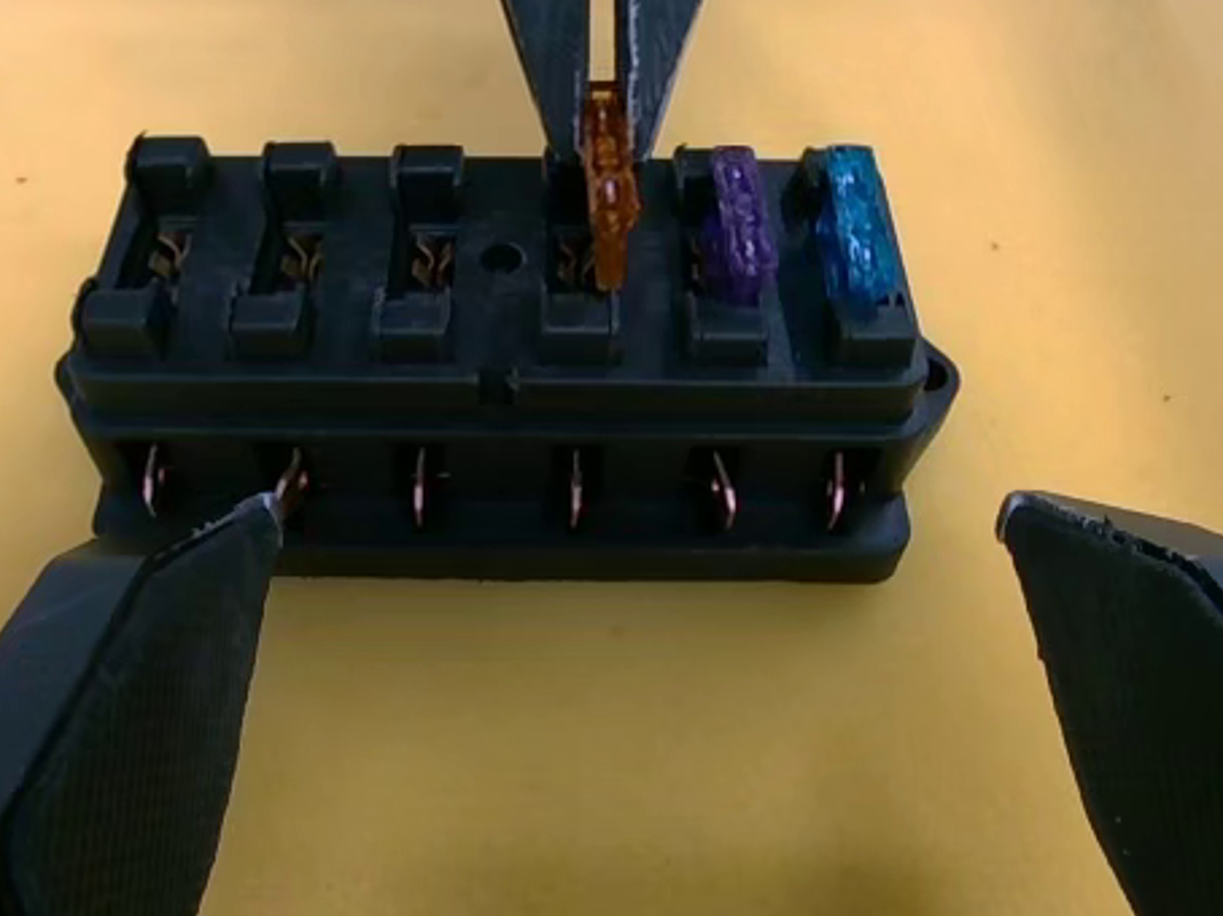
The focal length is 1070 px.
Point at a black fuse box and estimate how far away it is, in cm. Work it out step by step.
Location: (383, 319)
Edge pixels: (69, 352), (955, 371)
Span in the image = √((955 − 69)² + (371 − 352)²) = 886 px
Physical span ≈ 9.8 cm
Depth = focal length × physical span / span in the image = 1070 × 9.8 / 886 = 11.8 cm
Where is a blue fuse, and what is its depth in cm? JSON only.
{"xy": [855, 224], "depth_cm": 11.3}
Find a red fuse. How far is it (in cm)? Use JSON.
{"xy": [610, 176], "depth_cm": 11.2}
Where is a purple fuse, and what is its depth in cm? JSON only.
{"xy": [736, 243], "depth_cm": 11.2}
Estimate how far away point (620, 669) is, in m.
0.118
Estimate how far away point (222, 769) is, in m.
0.086
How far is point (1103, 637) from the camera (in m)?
0.083
